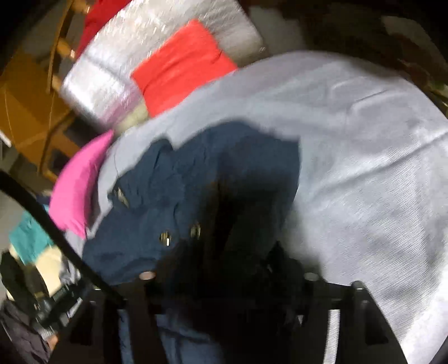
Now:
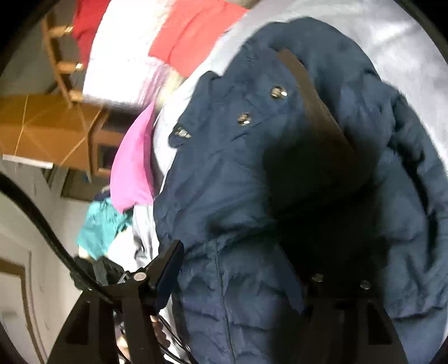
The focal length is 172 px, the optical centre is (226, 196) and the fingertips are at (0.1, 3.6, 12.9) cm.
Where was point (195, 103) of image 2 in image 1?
[141, 171]
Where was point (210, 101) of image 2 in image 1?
[152, 176]
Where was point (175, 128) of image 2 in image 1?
[116, 184]
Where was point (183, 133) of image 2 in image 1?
[121, 195]
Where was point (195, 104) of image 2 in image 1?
[141, 171]
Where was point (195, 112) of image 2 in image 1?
[137, 176]
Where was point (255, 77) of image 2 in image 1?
[190, 189]
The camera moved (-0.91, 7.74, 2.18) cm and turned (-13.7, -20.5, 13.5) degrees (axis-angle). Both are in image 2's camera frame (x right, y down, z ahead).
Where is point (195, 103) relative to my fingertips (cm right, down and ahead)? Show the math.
Match in image 1: (141, 171)
Lens distortion: too large to triangulate
Depth: about 27.2 cm
Right of the camera: about -5.5 cm
Down from the camera: about -16.6 cm
From the fingertips = (right, down, depth) - fingertips = (-5.5, -16.6, 27.2) - (0.1, 3.6, 12.9) = (-5.6, -20.2, 14.3) cm
Would closing now pinch that exact spot? no
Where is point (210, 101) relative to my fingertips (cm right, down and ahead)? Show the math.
Match in image 1: (152, 176)
Lens distortion: too large to triangulate
Depth: about 24.4 cm
Right of the camera: about -2.6 cm
Down from the camera: about -15.2 cm
From the fingertips = (right, down, depth) - fingertips = (-2.6, -15.2, 24.4) - (0.1, 3.6, 12.9) = (-2.7, -18.8, 11.5) cm
Would closing now pinch that exact spot? no
